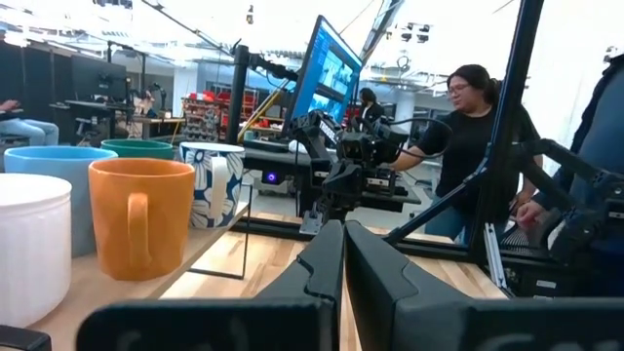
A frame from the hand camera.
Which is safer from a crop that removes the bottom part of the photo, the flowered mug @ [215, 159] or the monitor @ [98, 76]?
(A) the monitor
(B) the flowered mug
A

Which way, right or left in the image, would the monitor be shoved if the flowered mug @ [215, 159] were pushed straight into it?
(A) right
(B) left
B

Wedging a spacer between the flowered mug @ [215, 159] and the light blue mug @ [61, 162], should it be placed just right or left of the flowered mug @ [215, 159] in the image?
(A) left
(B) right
A

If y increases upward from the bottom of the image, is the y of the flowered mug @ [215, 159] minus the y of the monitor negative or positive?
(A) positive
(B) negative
B

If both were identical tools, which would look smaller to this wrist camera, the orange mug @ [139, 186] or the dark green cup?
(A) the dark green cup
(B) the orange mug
A

